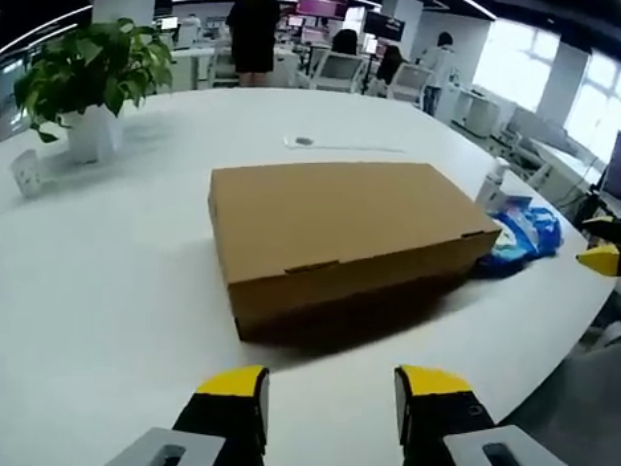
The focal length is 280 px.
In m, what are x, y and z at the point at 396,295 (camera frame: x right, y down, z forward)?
(0.093, 0.068, 0.290)

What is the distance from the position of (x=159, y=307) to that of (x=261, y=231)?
14.1cm

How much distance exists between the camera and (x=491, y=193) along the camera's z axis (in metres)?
0.425

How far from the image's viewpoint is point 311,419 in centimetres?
18.9

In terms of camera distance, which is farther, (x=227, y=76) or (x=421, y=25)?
(x=421, y=25)

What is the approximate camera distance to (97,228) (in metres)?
0.317

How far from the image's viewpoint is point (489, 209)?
1.442 ft

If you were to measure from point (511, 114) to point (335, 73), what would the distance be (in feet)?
10.723

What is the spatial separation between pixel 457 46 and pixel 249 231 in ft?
21.413

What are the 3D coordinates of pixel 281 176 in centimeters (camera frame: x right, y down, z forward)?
(-3.0, -5.8, 28.4)

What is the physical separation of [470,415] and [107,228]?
42.9cm

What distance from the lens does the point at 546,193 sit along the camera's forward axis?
195.1 centimetres

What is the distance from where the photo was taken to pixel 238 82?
2560 millimetres

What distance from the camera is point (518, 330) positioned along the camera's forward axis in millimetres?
270

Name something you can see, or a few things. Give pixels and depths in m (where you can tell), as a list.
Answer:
- white table (72, 314)
- shoe box (347, 238): 0.224 m

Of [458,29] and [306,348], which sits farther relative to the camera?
[458,29]

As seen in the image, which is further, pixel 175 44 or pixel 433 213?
pixel 175 44

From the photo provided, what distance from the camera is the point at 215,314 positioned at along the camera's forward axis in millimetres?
254
